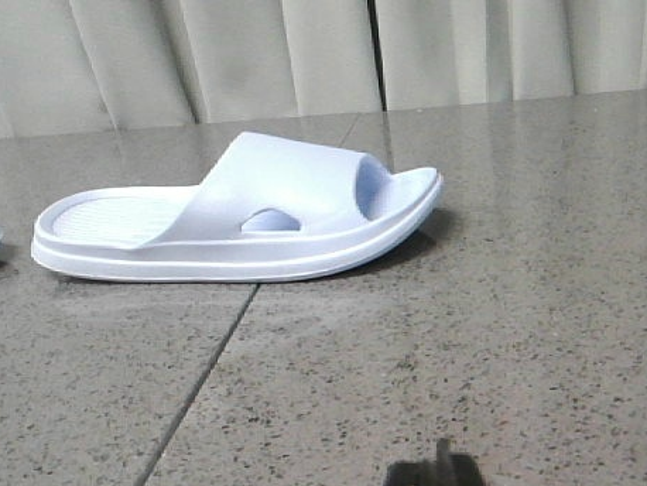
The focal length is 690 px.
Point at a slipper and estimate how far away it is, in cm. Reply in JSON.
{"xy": [281, 211], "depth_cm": 36.6}
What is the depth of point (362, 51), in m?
0.690
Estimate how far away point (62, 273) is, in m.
0.390
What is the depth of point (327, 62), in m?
0.697
